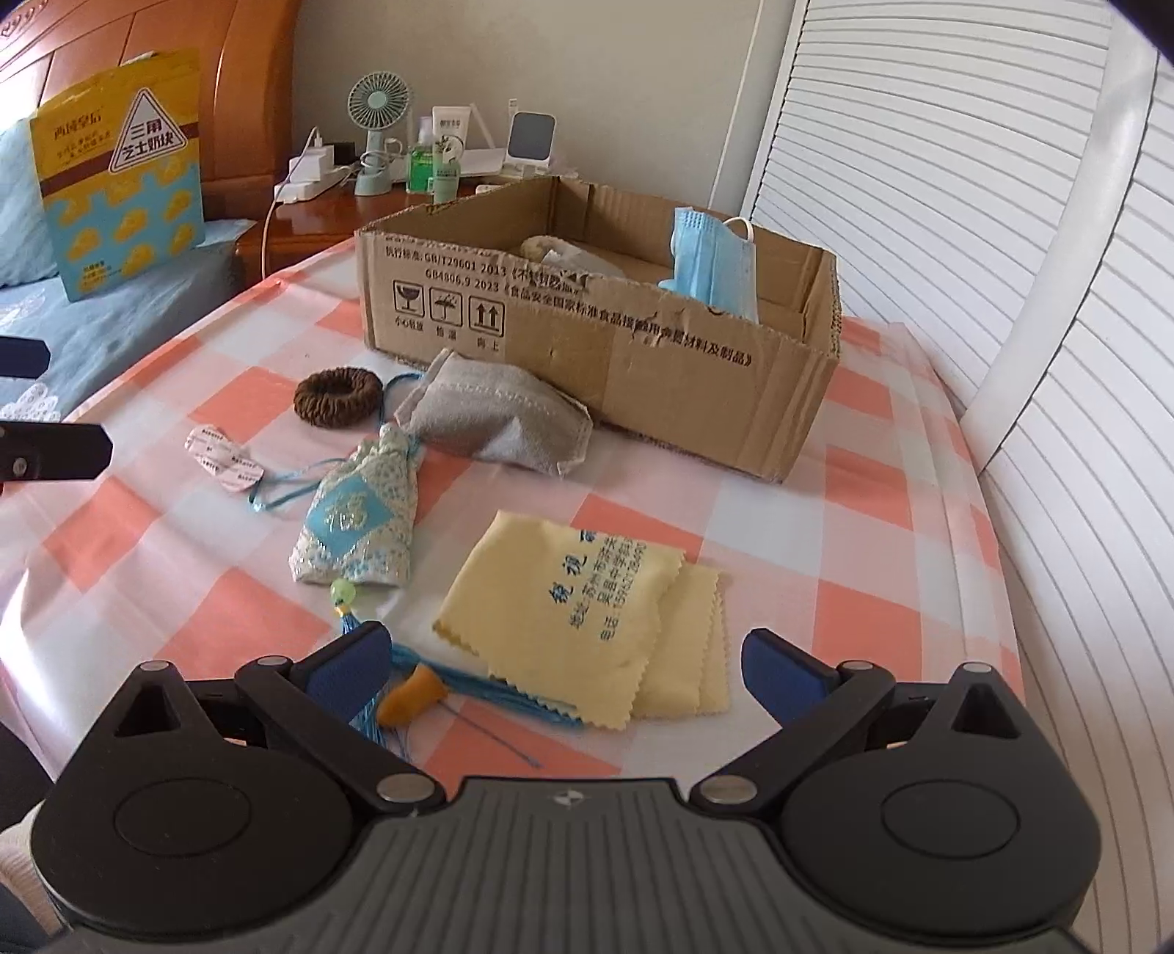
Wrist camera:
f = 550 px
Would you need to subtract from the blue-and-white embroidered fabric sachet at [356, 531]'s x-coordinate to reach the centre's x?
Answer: no
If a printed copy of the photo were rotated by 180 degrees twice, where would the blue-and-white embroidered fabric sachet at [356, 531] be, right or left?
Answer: left
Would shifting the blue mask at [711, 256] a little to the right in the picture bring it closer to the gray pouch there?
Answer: no
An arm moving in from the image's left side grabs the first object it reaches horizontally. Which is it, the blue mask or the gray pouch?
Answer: the gray pouch
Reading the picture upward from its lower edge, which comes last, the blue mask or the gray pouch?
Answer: the blue mask
